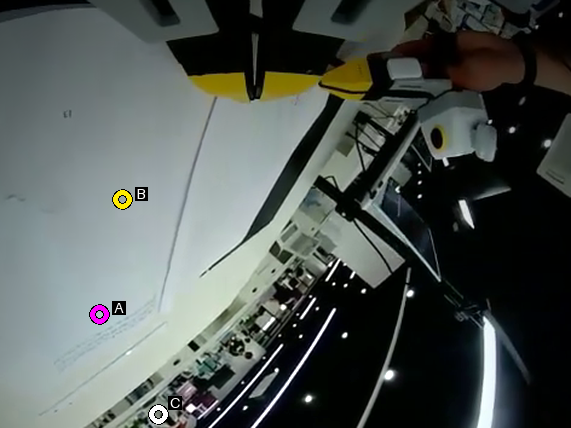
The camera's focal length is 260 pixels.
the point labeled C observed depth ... 279 cm.
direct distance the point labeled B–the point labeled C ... 461 cm.
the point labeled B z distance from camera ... 10 cm.
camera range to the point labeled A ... 15 cm.
